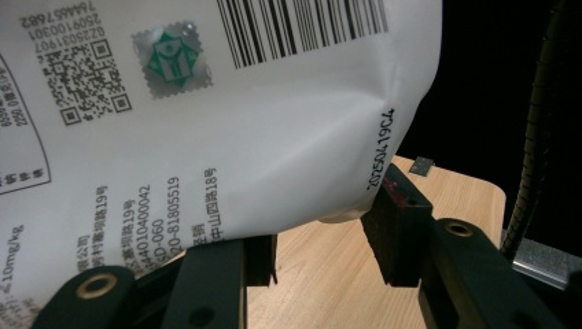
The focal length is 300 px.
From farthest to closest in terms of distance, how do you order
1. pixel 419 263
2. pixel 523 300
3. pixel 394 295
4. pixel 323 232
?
pixel 323 232, pixel 394 295, pixel 419 263, pixel 523 300

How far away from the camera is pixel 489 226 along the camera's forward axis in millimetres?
288

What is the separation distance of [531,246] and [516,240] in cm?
105.6

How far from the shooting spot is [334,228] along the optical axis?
283 mm

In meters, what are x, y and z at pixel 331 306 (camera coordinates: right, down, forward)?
(0.029, 0.101, 0.213)

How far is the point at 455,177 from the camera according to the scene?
35.8 centimetres

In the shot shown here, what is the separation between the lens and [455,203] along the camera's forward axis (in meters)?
0.32

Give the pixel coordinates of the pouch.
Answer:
[240,137]

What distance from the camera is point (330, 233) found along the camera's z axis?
276 mm

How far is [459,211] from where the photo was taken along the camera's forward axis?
0.30 m

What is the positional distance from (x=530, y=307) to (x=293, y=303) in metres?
0.19

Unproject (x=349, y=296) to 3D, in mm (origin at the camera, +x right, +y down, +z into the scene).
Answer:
(43, 98, 220)

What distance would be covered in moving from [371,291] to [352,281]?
0.02 m

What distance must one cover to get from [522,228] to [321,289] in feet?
0.55

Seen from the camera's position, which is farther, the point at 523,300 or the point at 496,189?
the point at 496,189

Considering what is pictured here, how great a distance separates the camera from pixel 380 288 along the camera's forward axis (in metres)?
0.23

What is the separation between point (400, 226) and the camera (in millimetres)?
69

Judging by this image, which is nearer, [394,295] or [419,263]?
[419,263]
